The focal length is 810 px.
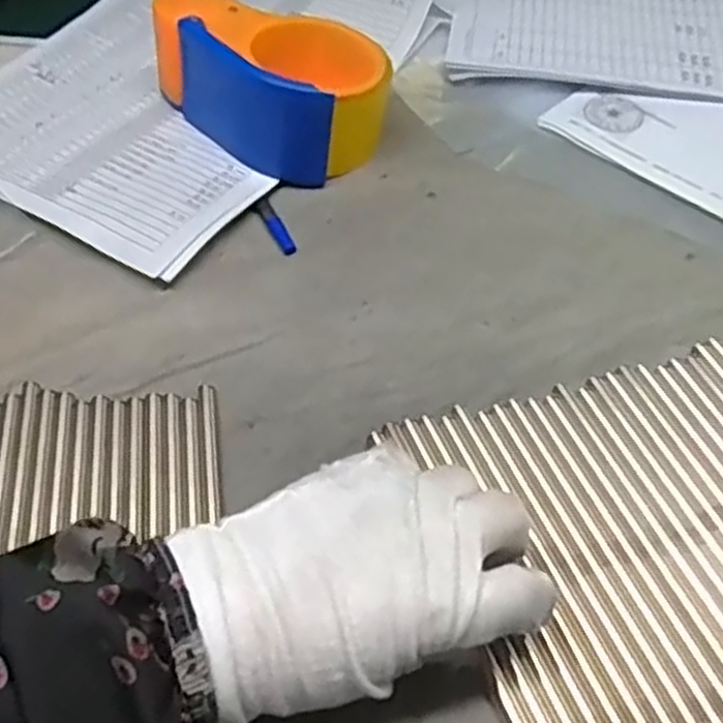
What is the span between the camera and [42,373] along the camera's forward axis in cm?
38.1

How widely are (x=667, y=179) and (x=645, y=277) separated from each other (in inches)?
3.14

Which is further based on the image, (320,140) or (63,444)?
(320,140)

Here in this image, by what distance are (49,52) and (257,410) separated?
32.6 cm

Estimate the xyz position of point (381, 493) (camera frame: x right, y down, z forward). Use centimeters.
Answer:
(0.7, 4.4, 27.3)

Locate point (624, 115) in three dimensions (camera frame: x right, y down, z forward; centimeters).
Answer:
(15.9, -14.9, 49.4)

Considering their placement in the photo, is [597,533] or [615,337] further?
[615,337]

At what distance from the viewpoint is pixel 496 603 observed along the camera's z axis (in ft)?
0.841

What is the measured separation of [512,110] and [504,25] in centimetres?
8.0

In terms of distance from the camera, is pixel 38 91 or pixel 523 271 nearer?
pixel 523 271

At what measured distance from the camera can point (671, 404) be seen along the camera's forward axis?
1.197ft

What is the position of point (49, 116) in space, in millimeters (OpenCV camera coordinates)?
(-191, -150, 496)

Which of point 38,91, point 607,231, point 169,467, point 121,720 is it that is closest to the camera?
point 121,720

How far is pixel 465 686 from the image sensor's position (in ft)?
0.953

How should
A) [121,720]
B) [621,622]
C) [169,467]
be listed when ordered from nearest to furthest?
1. [121,720]
2. [621,622]
3. [169,467]

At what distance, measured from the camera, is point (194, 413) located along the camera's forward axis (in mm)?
364

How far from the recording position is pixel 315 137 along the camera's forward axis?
0.434 m

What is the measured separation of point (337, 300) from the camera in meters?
0.405

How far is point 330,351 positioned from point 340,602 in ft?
0.531

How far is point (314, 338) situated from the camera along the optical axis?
391mm

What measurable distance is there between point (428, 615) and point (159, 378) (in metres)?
0.187

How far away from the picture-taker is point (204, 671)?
23.0cm

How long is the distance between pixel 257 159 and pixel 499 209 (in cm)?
14.0
